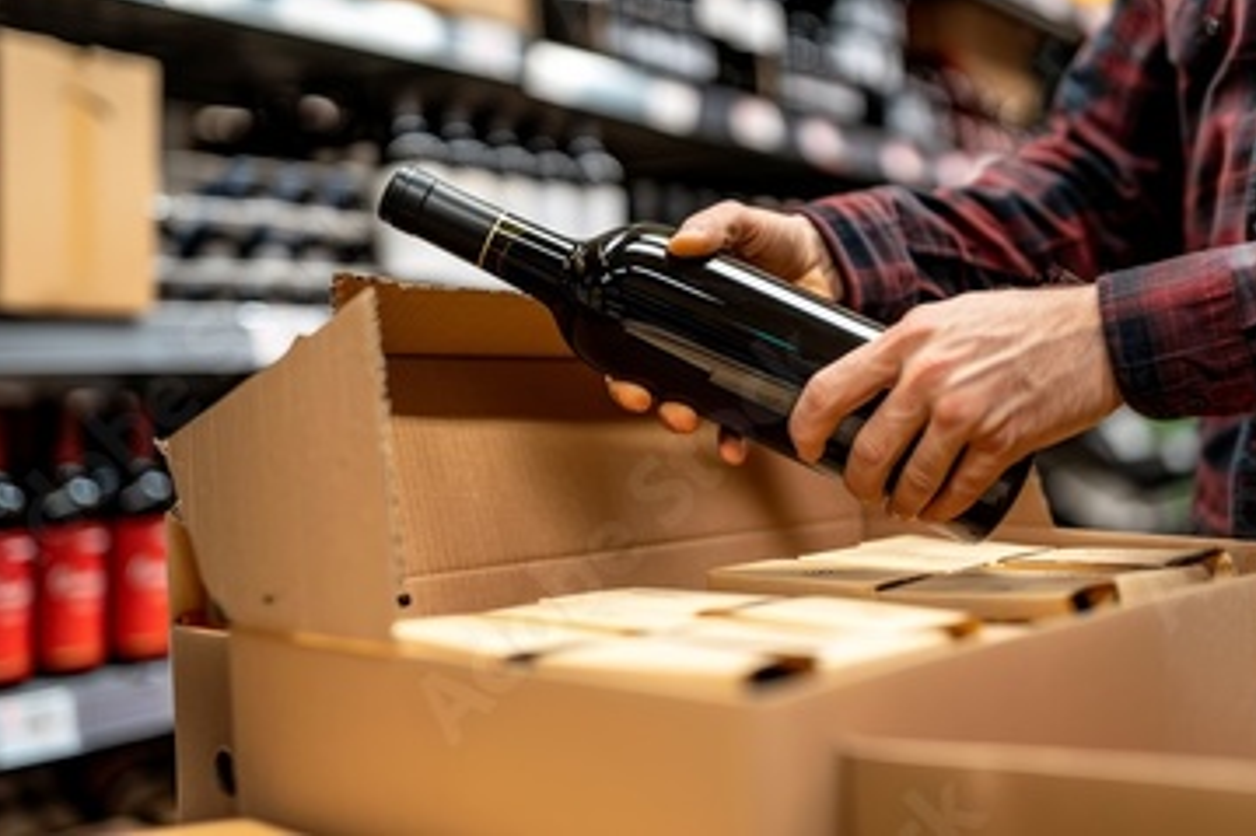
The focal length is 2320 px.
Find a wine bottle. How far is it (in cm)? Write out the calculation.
Pixel: (673, 316)
Endpoints: (386, 190), (1023, 484)
Size in the image = sqrt((1023 - 386)^2 + (484 - 190)^2) = 702 px
Actual size ≈ 32.4 cm
Depth = focal length * actual size / size in the image = 2320 * 32.4 / 702 = 107.1 cm
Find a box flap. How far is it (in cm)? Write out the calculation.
Pixel: (288, 501)
Endpoints: (288, 627), (337, 313)
Size in the image = sqrt((337 - 288)^2 + (627 - 313)^2) = 318 px
Actual size ≈ 12.5 cm
Depth = focal length * actual size / size in the image = 2320 * 12.5 / 318 = 91.2 cm
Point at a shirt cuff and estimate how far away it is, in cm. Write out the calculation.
Pixel: (1180, 337)
Endpoints: (1145, 267), (1215, 414)
Size in the image = sqrt((1215 - 1145)^2 + (414 - 267)^2) = 163 px
Actual size ≈ 7.4 cm
Depth = focal length * actual size / size in the image = 2320 * 7.4 / 163 = 105.3 cm
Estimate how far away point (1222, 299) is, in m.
1.05
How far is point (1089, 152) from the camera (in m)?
1.44
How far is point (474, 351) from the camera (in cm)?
107.9
